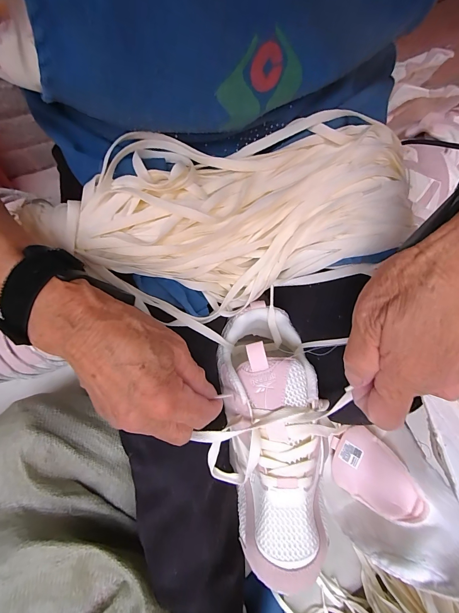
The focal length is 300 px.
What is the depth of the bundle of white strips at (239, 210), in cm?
26.8
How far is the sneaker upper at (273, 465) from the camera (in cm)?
26.3
